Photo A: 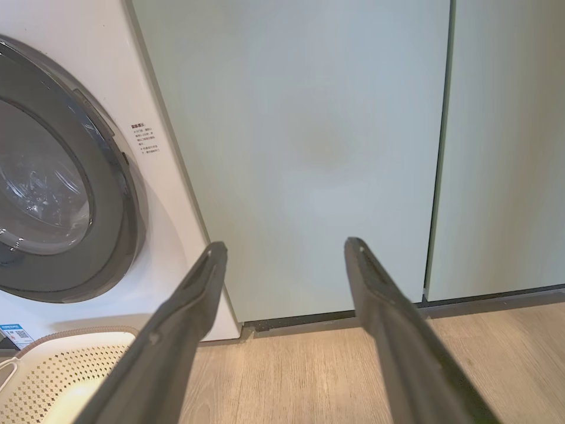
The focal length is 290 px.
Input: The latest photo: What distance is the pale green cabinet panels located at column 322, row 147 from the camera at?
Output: around 44.8 cm
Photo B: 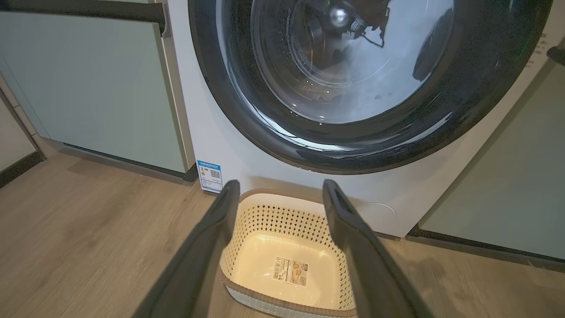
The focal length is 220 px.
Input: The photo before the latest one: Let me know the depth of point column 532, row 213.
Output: around 50.5 cm
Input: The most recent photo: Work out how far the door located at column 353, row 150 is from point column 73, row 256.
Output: around 70.1 cm
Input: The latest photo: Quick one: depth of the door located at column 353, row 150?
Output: around 40.3 cm
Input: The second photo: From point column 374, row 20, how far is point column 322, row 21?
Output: around 7.8 cm
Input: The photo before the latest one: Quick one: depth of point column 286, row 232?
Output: around 52.4 cm
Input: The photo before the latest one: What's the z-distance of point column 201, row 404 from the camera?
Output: around 57.5 cm
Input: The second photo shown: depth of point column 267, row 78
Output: around 40.6 cm
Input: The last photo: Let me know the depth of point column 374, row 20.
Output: around 31.2 cm
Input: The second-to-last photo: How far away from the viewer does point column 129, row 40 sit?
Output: around 37.3 cm
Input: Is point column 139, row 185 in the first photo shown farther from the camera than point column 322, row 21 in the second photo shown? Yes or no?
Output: yes
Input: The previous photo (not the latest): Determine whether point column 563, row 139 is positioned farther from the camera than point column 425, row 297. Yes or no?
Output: no
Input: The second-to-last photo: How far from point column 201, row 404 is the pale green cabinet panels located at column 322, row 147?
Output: around 55.5 cm
